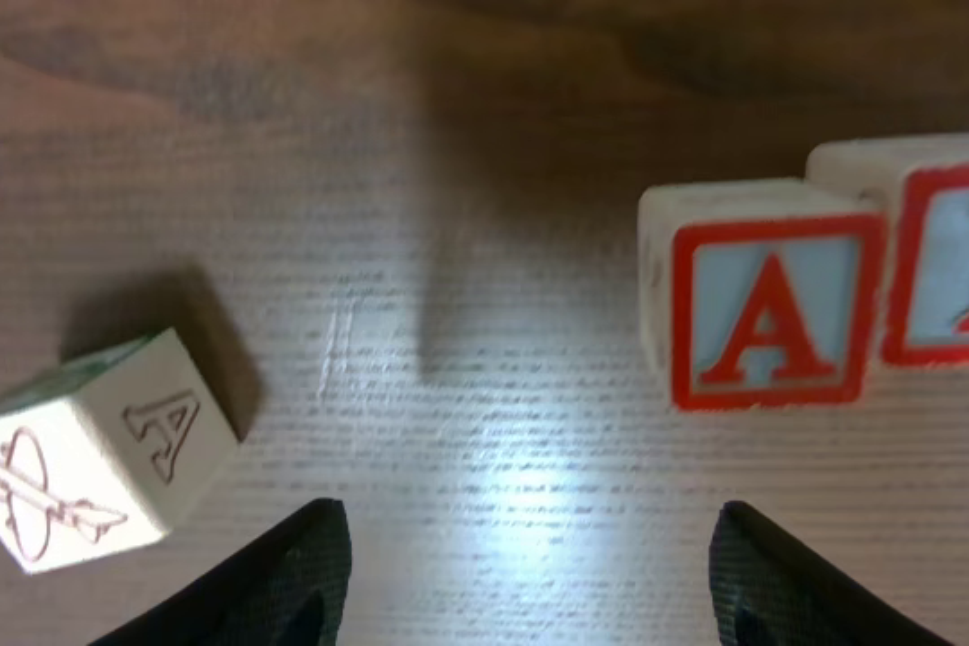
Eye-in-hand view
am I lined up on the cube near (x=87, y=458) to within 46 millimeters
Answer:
No
